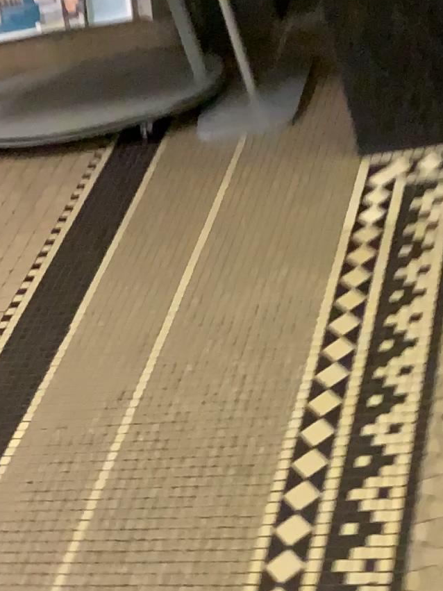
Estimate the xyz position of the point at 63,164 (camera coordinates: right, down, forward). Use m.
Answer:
(-0.36, -0.29, 2.56)

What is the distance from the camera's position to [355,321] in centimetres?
179

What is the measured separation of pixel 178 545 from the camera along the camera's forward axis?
1555mm

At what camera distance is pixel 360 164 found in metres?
2.14

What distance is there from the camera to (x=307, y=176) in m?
2.18

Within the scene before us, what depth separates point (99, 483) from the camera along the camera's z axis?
1705mm

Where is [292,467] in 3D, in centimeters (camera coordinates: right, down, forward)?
(10, 25, 159)

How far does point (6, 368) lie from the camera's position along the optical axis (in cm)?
201

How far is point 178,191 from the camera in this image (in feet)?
7.52

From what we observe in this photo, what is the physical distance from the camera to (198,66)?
2.57 metres

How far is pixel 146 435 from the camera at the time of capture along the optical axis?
1758 millimetres
